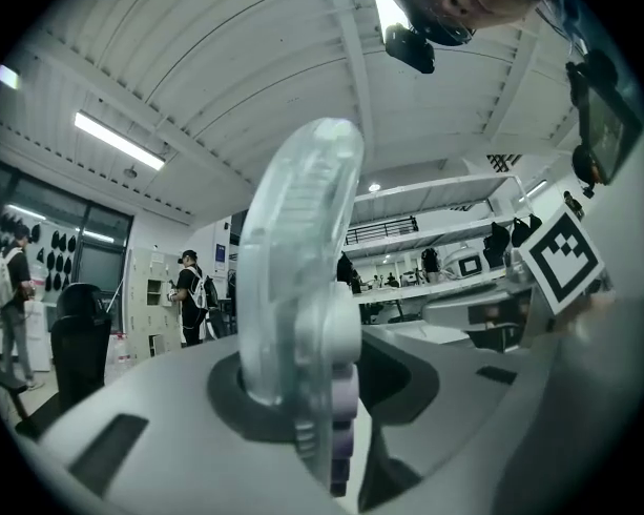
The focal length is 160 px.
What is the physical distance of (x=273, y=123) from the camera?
1.369m

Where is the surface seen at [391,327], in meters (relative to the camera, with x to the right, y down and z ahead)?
(0.695, 0.708, 1.457)

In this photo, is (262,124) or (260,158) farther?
(260,158)

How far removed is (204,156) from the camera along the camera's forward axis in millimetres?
1454

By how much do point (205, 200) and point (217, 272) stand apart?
1.776 metres

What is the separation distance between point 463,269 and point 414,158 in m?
1.669

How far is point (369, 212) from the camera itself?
1.645 metres

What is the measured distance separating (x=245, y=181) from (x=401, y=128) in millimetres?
2347

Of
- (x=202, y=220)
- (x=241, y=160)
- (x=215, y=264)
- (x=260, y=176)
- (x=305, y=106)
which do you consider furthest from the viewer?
(x=215, y=264)

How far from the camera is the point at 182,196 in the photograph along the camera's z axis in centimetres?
216.2

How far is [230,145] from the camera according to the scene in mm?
1530

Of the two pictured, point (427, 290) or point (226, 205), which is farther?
point (226, 205)

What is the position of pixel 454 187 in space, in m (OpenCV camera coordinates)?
(1.241, -0.644, 1.152)

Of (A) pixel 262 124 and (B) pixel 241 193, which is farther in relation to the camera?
(B) pixel 241 193

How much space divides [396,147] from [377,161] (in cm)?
33.6

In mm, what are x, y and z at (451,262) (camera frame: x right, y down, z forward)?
(1110, 49, 1147)

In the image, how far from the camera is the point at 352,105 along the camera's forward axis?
4.068 feet

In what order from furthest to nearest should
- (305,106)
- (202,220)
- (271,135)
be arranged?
(202,220) > (271,135) > (305,106)

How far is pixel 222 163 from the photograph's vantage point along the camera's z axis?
1.731 m

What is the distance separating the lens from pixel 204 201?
2459 millimetres

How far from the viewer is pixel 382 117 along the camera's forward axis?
137.4cm

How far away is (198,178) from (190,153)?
0.706 meters

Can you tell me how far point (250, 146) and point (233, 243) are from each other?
3.430m
